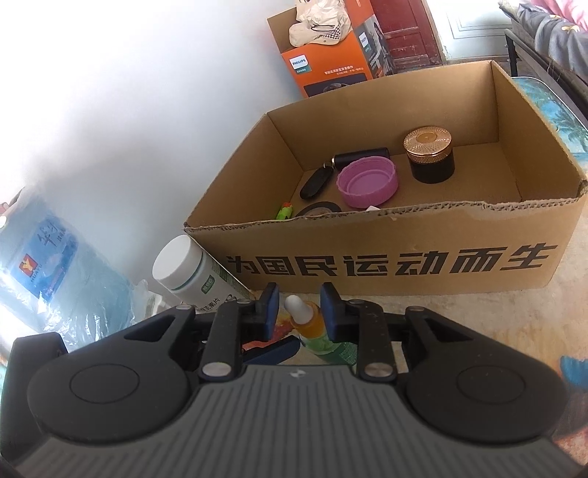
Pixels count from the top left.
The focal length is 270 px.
the plain white wall at <129, 110> observed depth (inches): 29.6
